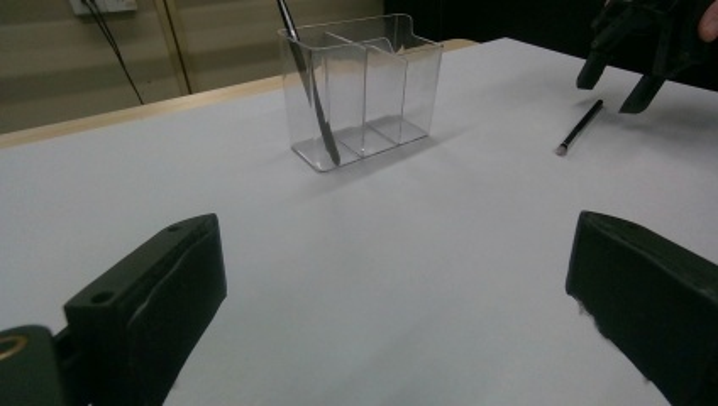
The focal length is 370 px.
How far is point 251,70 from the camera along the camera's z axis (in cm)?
154.2

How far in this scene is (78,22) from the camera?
3.616ft

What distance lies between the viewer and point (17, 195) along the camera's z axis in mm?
277

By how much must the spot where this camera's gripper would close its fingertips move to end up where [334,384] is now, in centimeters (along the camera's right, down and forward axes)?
(-2.1, 7.7, 5.6)

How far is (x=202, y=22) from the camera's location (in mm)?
1334

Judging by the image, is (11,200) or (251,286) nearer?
(251,286)

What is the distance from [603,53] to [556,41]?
2.717 ft

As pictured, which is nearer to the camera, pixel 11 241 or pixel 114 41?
pixel 11 241

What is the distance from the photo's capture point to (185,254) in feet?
0.244

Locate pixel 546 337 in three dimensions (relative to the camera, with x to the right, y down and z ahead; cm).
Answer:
(9.7, 7.0, 19.1)

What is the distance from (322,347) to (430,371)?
0.178 ft

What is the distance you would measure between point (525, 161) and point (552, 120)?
0.103 meters

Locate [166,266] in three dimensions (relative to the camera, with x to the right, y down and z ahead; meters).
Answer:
(-0.036, 0.012, 0.069)

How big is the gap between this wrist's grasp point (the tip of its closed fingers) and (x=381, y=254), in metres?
0.125

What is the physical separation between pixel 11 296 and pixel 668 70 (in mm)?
531

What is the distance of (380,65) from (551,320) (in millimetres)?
207

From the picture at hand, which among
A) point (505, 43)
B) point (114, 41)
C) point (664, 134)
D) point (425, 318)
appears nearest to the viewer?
point (425, 318)

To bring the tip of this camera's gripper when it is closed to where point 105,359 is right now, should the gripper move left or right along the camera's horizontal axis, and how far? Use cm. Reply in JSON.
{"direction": "left", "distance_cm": 4.9}

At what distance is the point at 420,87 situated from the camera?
31.8 centimetres

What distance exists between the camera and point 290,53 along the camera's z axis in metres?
0.272

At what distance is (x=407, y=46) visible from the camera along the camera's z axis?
0.336 m

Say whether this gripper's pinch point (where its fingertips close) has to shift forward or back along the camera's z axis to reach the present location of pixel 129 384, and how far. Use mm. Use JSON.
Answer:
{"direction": "back", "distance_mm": 55}

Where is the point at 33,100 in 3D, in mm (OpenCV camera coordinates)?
(-1003, -315, 1119)

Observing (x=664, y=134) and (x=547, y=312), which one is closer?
(x=547, y=312)

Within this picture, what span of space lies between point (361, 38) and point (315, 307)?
23.5cm

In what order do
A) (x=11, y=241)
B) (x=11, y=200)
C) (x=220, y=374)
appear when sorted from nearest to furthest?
(x=220, y=374), (x=11, y=241), (x=11, y=200)

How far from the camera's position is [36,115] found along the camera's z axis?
1.140 meters
